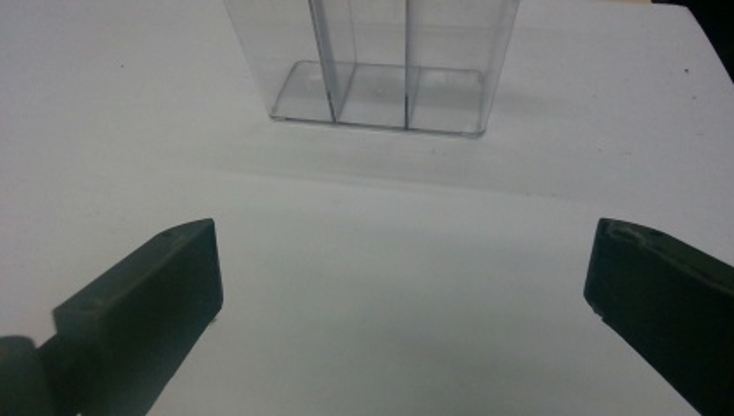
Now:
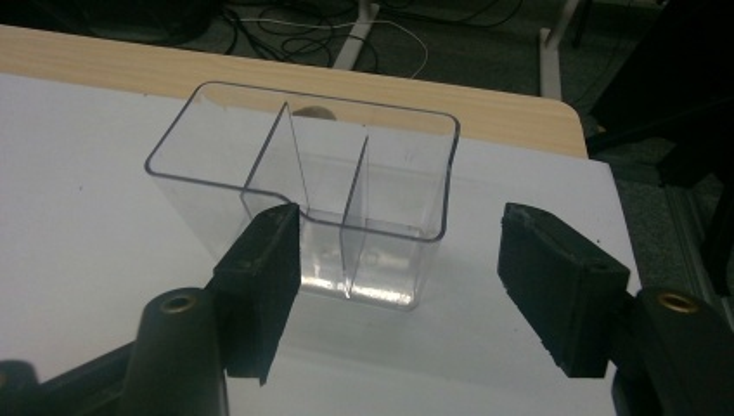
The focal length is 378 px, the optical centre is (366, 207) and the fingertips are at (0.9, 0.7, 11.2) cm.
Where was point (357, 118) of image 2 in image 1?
out of view
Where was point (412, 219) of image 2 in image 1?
[469, 64]
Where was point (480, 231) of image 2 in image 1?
[547, 71]
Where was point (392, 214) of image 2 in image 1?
[446, 61]
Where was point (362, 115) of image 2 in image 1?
out of view
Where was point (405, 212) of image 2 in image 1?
[460, 60]
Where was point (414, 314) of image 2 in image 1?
[482, 141]
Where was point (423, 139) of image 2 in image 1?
out of view
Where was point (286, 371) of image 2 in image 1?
[344, 195]
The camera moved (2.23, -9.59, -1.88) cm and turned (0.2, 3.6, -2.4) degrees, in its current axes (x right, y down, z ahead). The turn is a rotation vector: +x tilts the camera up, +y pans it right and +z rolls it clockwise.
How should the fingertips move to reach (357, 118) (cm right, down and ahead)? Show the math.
In image 1: out of view, so can't triangulate
Depth by eye ≈ 19.4 cm
Right of the camera = (x - centre x) × depth / focal length = (357 - 366) × 19.4 / 378 = -0.5 cm
Down from the camera = (y - centre y) × depth / focal length = (118 - 207) × 19.4 / 378 = -4.6 cm
From the fingertips = (right, down, depth) - fingertips = (-0.5, -4.6, 19.4) - (0.9, 0.7, 11.2) = (-1.4, -5.3, 8.2) cm
Between the fingers? no
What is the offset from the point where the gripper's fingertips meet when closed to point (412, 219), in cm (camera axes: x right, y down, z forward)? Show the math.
In image 1: (469, 64)
Lens distortion: small
With the camera's turn undone = (469, 64) rotated by (-0.2, -3.6, 2.4) degrees = (450, 72)
Disparity in y = 72 - 219 = -147 px
Pixels from centre = 72 - 207 = -135 px
Depth = (focal length × move down - pixels from centre × move ahead) / disparity = (378 × (-9.59) - (-135) × (-1.88)) / (-147) = (-3625.02 - 253.8) / (-147) = -3878.82 / (-147) = 26.4 cm
Right of the camera = (x - centre x) × depth / focal length = (412 - 366) × 26.4 / 378 = 3.2 cm
Down from the camera = (y - centre y) × depth / focal length = (219 - 207) × 26.4 / 378 = 0.8 cm
From the fingertips = (right, down, depth) - fingertips = (3.2, 0.8, 26.4) - (0.9, 0.7, 11.2) = (2.3, 0.1, 15.2) cm
Between the fingers? no
